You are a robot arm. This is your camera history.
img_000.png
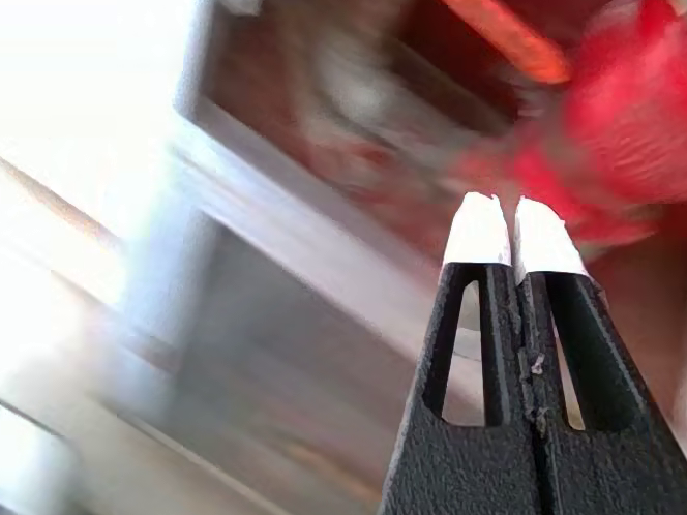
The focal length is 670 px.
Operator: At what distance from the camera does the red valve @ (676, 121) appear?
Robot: Around 26.9 cm.
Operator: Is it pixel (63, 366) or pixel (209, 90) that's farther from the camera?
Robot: My answer is pixel (63, 366).
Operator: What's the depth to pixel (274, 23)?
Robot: The camera is 45.5 cm from pixel (274, 23).
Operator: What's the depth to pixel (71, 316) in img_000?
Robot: Close to 128.9 cm.
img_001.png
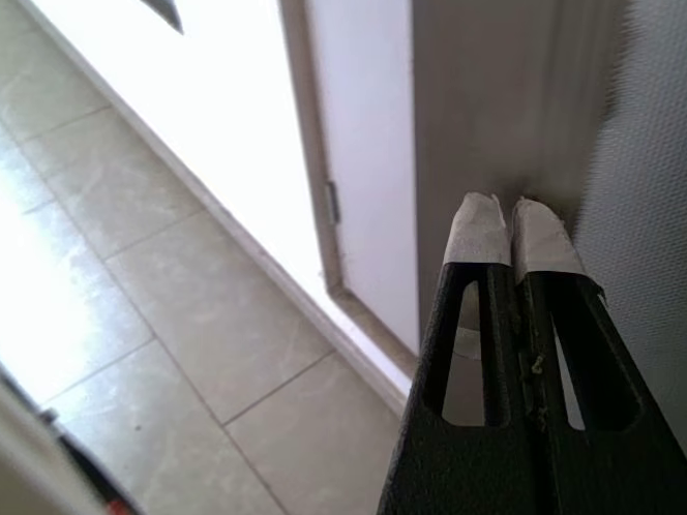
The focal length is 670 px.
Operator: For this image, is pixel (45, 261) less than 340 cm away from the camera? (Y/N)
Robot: Y
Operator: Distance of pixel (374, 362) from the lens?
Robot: Pixel (374, 362) sits about 140.1 cm away.
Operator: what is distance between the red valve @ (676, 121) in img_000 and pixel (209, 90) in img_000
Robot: Straight line: 25.1 cm.
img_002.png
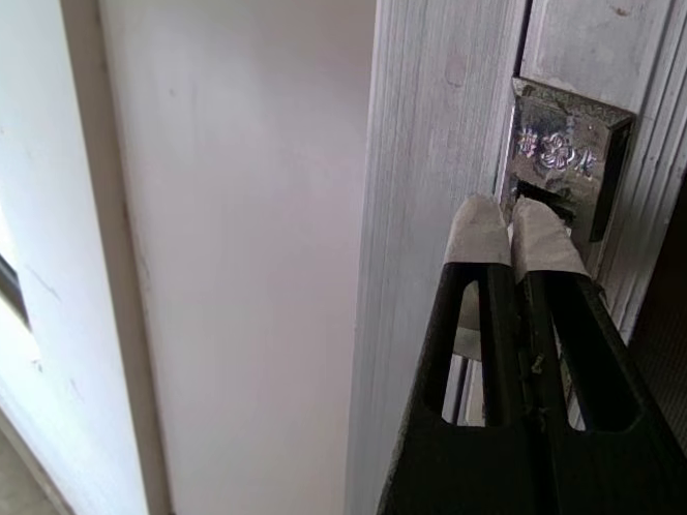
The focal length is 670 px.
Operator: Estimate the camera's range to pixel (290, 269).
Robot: Roughly 60.9 cm.
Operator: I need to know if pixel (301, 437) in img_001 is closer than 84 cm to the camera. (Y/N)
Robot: N
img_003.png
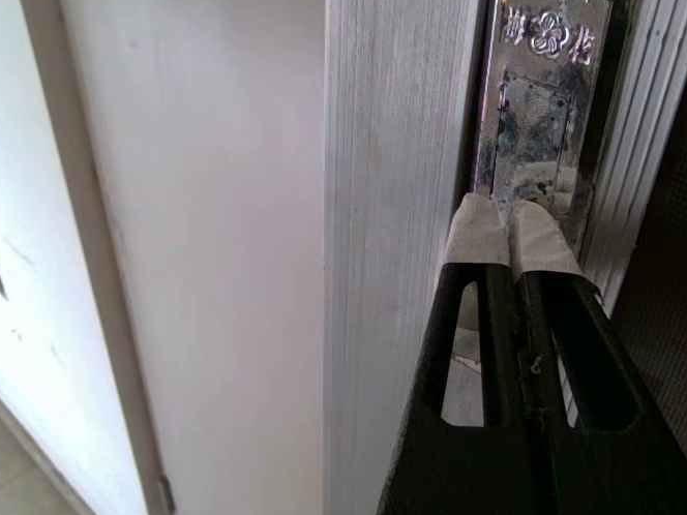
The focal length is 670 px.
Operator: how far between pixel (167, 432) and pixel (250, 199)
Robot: Estimated: 59.5 cm.
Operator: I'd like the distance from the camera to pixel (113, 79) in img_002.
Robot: About 75.6 cm.
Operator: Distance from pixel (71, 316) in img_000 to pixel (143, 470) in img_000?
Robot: Around 30.1 cm.
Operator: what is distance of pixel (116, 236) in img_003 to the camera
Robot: 86.9 cm from the camera.
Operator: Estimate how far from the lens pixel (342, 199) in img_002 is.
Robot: The depth is 51.6 cm.
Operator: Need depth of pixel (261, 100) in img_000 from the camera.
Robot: That's 42.3 cm.
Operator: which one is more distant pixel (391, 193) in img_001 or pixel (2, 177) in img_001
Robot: Pixel (2, 177) in img_001 lies farther out.
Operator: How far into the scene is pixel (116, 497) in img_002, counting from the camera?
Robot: 130.9 cm, roughly.
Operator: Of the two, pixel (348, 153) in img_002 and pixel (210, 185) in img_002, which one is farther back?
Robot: Pixel (210, 185) in img_002 is further away.
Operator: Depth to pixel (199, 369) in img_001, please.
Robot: 156.2 cm, roughly.
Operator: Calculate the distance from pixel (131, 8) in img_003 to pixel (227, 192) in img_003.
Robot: That's roughly 17.1 cm.
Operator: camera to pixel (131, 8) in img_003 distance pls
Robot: 59.8 cm, roughly.
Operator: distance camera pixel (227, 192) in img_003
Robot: About 61.3 cm.
